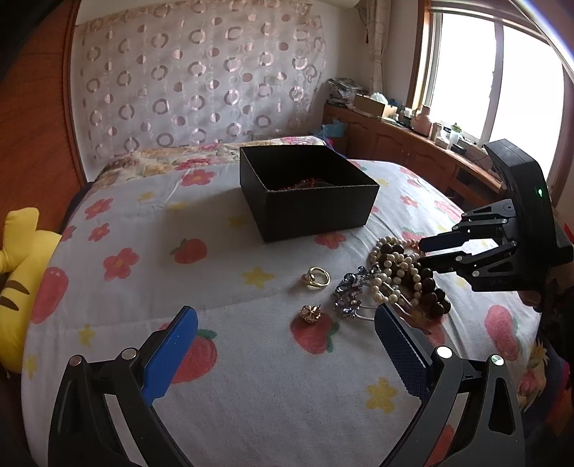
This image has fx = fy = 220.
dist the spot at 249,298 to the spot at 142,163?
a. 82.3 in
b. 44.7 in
b

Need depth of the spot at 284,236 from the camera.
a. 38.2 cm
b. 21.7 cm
b

